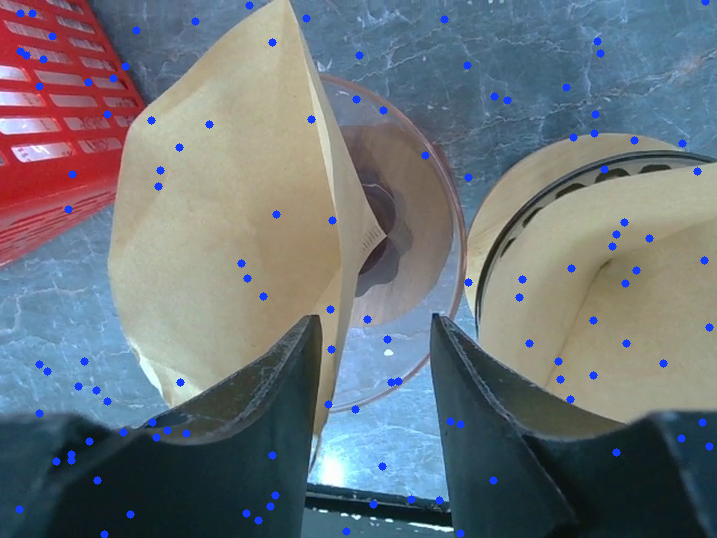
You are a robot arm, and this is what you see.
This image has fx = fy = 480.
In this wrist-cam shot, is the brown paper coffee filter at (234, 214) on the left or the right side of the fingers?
left
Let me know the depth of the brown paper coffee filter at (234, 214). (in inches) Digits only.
5.6
